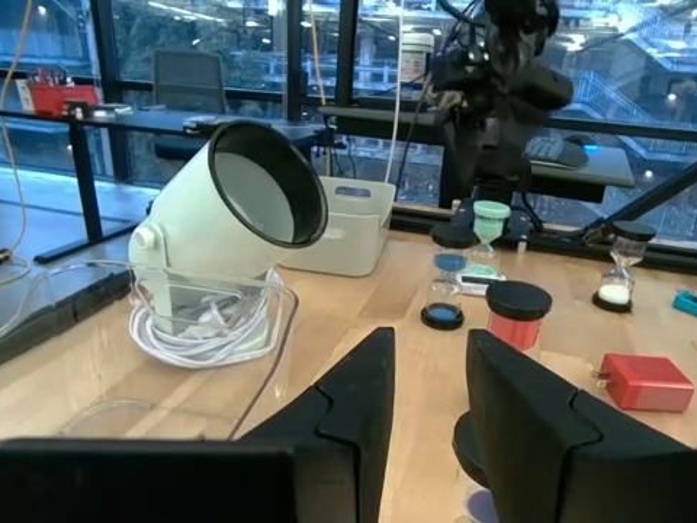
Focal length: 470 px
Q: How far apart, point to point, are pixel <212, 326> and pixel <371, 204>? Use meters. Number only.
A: 0.385
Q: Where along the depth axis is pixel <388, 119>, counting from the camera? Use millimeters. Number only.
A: 1177
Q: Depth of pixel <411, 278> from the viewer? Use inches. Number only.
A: 23.4
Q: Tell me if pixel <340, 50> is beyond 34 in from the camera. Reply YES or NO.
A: YES
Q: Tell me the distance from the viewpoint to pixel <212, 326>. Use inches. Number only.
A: 15.8
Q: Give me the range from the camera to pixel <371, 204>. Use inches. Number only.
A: 28.6
